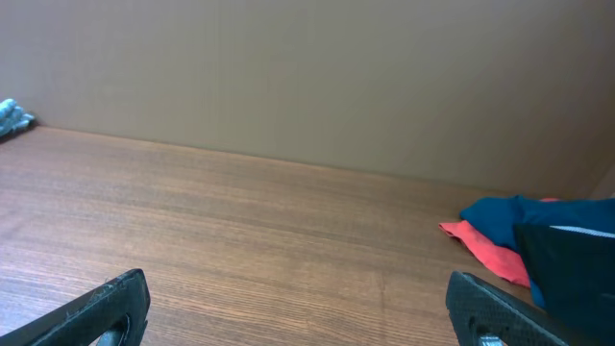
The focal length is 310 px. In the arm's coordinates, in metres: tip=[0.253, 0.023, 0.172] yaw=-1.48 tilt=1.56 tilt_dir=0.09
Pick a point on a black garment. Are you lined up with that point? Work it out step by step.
Black garment: at (569, 258)
Where the gripper would land if lowered straight down: below the image
Offset right in the image ≈ 0.323 m
Offset up in the image ≈ 0.215 m
Image right, in the arm's axes = (cos(yaw), sin(yaw)) = (cos(-1.48), sin(-1.48)) = (0.091, -0.996)
Image up, in the arm's axes = (-sin(yaw), cos(yaw)) = (0.996, 0.091)
Move = offset right × image right + offset up × image up = 0.323 × (0.091, -0.996) + 0.215 × (0.996, 0.091) = (0.244, -0.302) m
Target = tip + move = (0.253, 0.023) + (0.244, -0.302) = (0.497, -0.279) m
Length of the move = √(0.244² + (-0.302)²) = 0.388 m
Lined up (within 0.02 m)? 0.388 ≥ 0.02, so no
